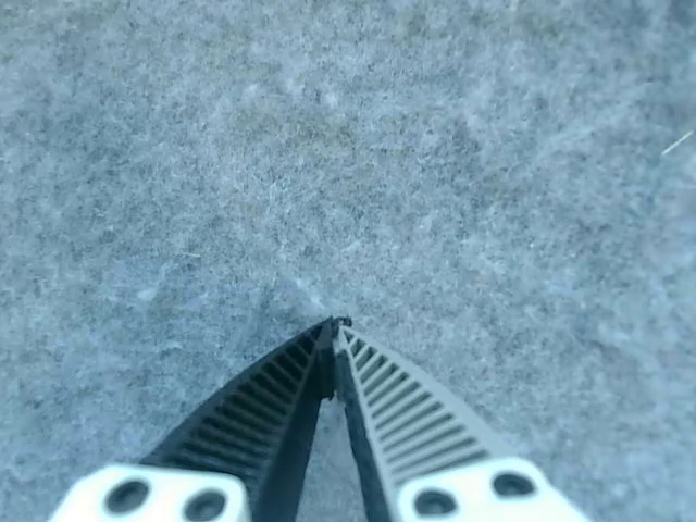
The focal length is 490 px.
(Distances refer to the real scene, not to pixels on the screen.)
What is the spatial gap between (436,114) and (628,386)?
85 millimetres

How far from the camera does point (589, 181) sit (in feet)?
0.417

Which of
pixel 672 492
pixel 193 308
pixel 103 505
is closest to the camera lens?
pixel 103 505

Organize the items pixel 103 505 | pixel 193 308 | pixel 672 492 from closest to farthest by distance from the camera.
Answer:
pixel 103 505, pixel 672 492, pixel 193 308

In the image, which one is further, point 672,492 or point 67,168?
point 67,168

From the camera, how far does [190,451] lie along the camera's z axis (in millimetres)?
84

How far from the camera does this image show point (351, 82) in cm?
14.1

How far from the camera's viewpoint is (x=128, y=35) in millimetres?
157

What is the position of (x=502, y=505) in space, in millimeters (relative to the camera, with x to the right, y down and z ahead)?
(21, 33, 67)

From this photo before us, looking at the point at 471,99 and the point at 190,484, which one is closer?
the point at 190,484

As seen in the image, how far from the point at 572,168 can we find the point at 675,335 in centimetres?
4.8

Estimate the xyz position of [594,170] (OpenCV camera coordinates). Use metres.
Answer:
(0.064, -0.023, 0.127)

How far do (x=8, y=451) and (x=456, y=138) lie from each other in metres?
0.166

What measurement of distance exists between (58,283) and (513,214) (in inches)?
5.43

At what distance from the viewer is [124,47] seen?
0.157 meters

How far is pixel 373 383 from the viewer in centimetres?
10.1

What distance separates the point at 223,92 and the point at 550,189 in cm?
9.8

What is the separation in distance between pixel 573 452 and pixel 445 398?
0.053 metres

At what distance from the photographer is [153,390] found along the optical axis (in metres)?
0.145

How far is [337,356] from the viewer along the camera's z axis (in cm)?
12.1

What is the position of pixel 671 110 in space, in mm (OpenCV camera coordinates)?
(82, -38, 125)

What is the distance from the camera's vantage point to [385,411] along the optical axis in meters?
0.093

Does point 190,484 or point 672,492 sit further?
point 672,492
